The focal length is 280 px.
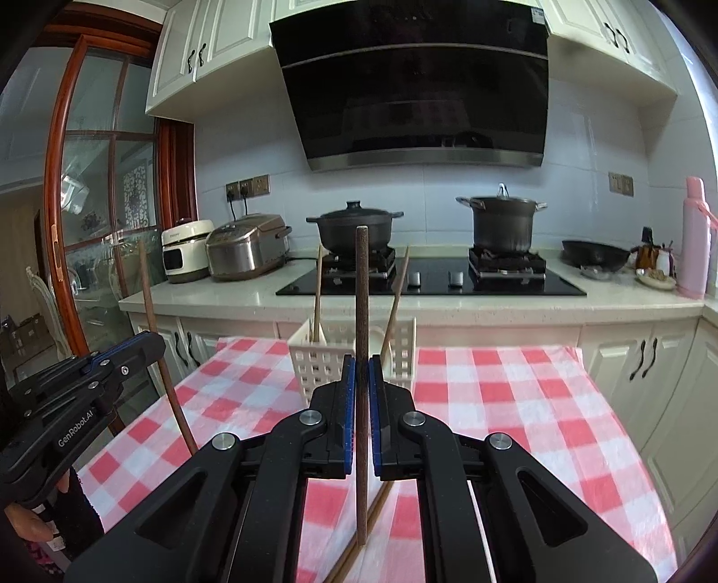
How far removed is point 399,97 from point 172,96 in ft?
3.12

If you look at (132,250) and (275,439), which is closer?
(275,439)

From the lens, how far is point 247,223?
2.895 feet

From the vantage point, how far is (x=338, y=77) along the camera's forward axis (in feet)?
2.29

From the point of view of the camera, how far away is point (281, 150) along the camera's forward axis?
3.528 feet

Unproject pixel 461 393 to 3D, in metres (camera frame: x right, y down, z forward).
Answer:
(0.166, 0.158, 0.415)

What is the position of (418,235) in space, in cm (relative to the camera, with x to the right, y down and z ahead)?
(23.0, -24.5, 107.8)

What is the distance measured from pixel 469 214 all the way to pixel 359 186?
453 millimetres

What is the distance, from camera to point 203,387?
0.46 m

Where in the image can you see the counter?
(404, 310)

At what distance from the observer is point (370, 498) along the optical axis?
24.6 centimetres

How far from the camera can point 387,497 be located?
246 millimetres

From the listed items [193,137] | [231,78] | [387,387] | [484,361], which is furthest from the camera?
[193,137]

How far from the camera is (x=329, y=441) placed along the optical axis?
0.237 ft

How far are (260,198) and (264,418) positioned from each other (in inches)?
41.77

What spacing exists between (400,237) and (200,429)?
96.7cm

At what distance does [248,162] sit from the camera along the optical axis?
44.29 inches

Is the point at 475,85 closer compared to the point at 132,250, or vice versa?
the point at 475,85
